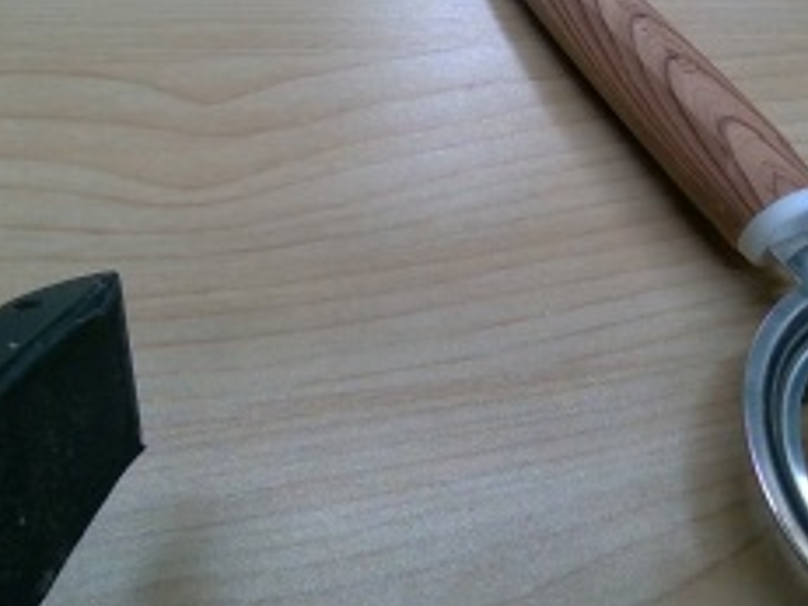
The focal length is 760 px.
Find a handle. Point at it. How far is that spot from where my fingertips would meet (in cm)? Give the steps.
Where the fingertips would meet: at (498, 300), depth ~ 11.2 cm
Handle: at (725, 155), depth ~ 13.6 cm
Forward = object depth - fingertip depth = 13.6 - 11.2 = 2.4 cm
Right of the fingertips ~ 4.3 cm
Down from the fingertips ~ -2.6 cm
Straight-line distance = sqrt(forward**2 + right**2 + down**2) = sqrt(2.4**2 + 4.3**2 + (-2.6)**2) = 5.6 cm
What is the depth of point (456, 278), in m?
0.138
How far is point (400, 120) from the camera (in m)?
0.161
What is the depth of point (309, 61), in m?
0.171
